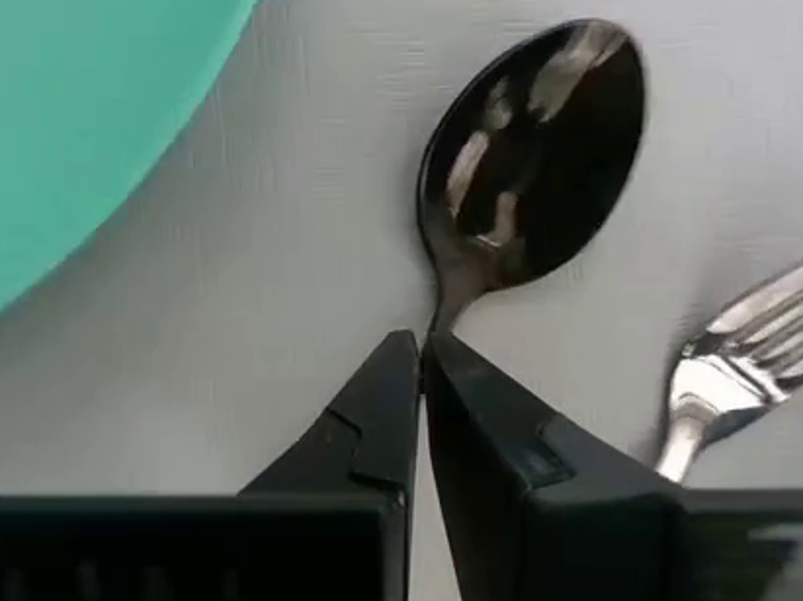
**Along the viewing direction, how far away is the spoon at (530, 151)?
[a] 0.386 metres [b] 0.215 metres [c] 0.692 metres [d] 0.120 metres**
d

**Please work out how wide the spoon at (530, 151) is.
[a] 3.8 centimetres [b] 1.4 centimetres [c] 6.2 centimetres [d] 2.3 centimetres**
a

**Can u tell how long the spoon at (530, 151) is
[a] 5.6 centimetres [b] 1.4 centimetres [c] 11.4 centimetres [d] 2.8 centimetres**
a

